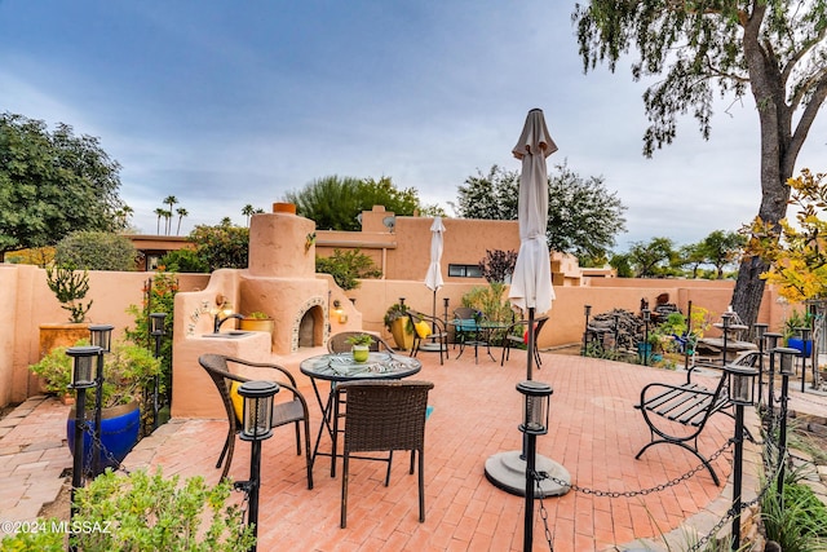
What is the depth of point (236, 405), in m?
3.50
